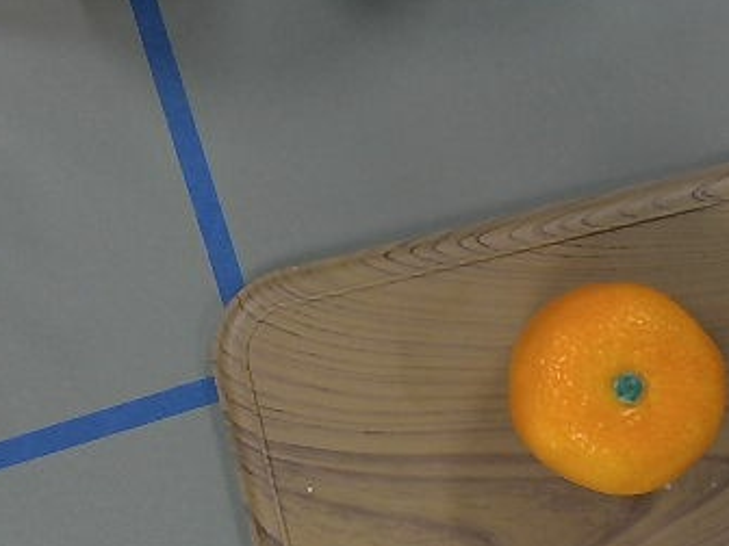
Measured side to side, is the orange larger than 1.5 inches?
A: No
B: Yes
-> B: Yes
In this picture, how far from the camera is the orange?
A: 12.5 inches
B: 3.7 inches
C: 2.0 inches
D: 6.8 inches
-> A: 12.5 inches
